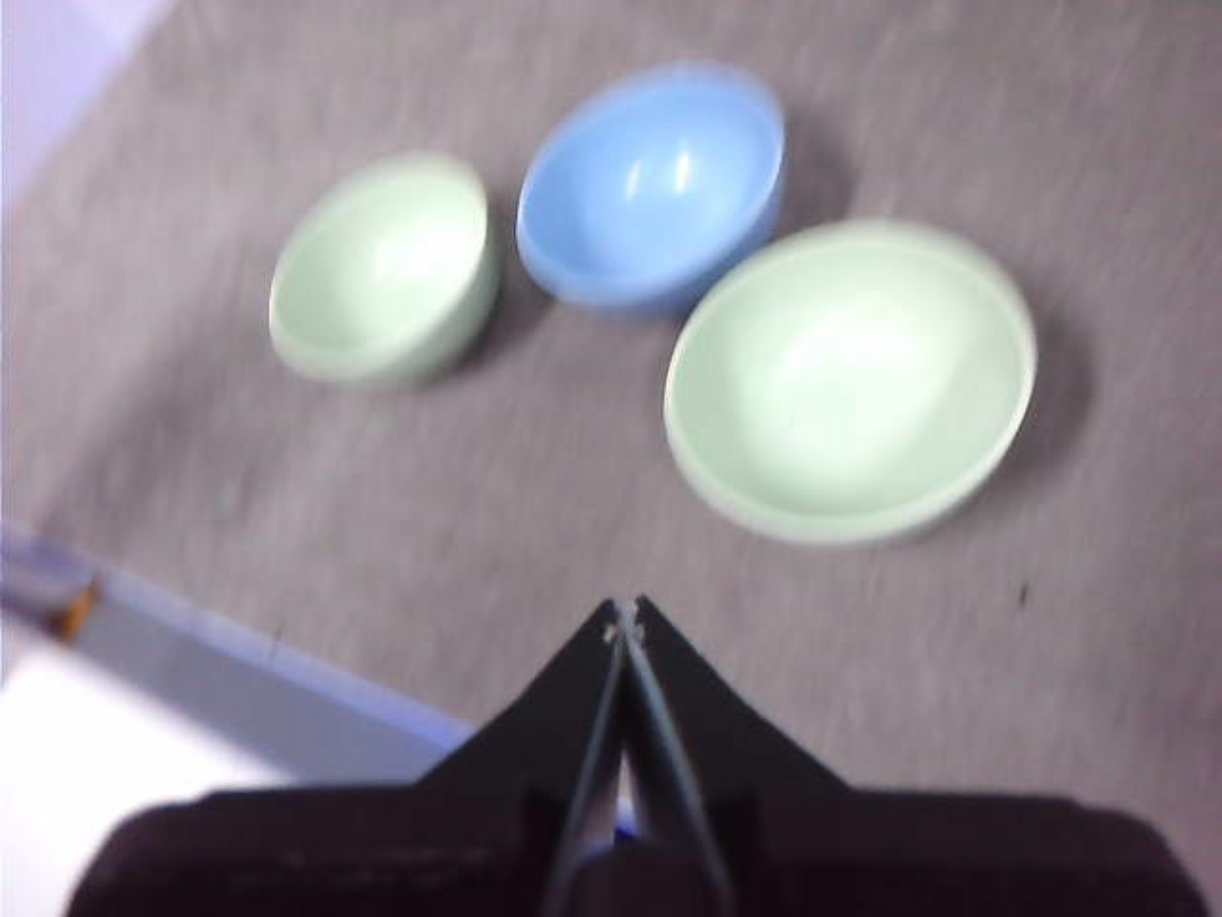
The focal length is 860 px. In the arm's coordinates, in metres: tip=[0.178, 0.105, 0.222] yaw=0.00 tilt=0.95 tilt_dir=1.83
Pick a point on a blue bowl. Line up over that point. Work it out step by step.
Blue bowl: at (652, 191)
Spot straight below the gripper: (827, 821)
Gap right in the image ≈ -0.056 m
Gap up in the image ≈ 0.320 m
Image right, in the arm's axes = (cos(yaw), sin(yaw)) = (cos(0.00), sin(0.00)) = (1.000, 0.000)
Image up, in the arm's axes = (-sin(yaw), cos(yaw)) = (0.000, 1.000)
Move = gap right * image right + gap up * image up = -0.056 * (1.000, 0.000) + 0.320 * (0.000, 1.000) = (-0.056, 0.320) m
Target = tip + move = (0.178, 0.105) + (-0.056, 0.320) = (0.122, 0.425) m
Distance to move = sqrt((-0.056)^2 + 0.320^2) = 0.325 m
Lined up already (within 0.02 m)? 0.325 >= 0.02, so no
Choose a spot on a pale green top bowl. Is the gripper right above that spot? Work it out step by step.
Pale green top bowl: at (850, 381)
Spot straight below the gripper: (827, 821)
Gap right in the image ≈ 0.033 m
Gap up in the image ≈ 0.177 m
Image right, in the arm's axes = (cos(yaw), sin(yaw)) = (cos(0.00), sin(0.00)) = (1.000, 0.000)
Image up, in the arm's axes = (-sin(yaw), cos(yaw)) = (0.000, 1.000)
Move = gap right * image right + gap up * image up = 0.033 * (1.000, 0.000) + 0.177 * (0.000, 1.000) = (0.033, 0.177) m
Target = tip + move = (0.178, 0.105) + (0.033, 0.177) = (0.211, 0.282) m
Distance to move = sqrt(0.033^2 + 0.177^2) = 0.180 m
Lined up (within 0.02 m)? 0.180 >= 0.02, so no
